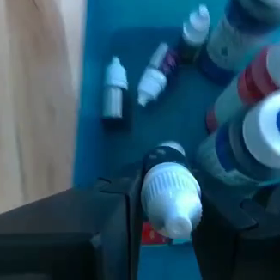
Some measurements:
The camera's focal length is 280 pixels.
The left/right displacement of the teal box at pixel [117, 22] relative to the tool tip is 2.9 centimeters left.
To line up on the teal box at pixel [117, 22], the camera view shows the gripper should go up.
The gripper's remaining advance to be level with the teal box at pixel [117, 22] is 14.2 centimeters.
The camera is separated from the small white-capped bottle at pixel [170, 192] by 7.7 centimeters.
